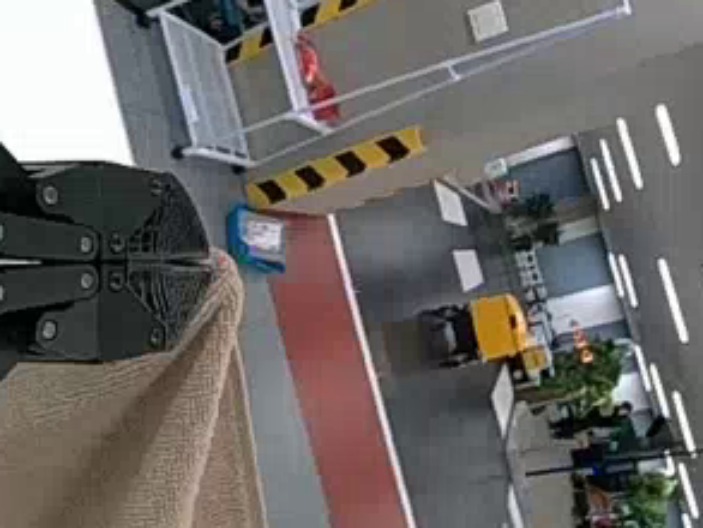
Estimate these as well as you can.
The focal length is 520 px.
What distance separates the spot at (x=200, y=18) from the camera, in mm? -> 2322 millimeters
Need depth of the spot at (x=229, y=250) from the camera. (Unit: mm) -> 2072 millimeters
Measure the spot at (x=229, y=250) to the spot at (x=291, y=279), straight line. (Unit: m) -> 0.498 meters
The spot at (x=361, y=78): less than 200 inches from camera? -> yes
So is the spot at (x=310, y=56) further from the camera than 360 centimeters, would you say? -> no
